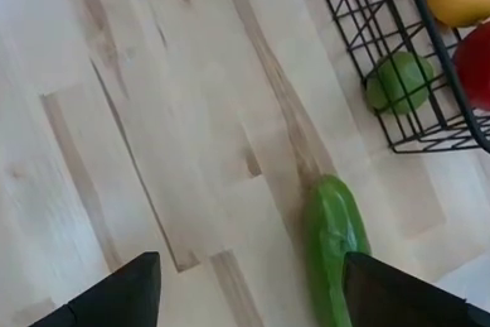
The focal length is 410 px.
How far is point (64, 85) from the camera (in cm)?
29.4
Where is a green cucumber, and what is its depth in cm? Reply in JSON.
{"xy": [333, 221], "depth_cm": 28.7}
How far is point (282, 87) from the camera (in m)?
0.322
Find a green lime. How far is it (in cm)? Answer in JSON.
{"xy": [392, 81], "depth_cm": 29.4}
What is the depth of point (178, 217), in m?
0.301
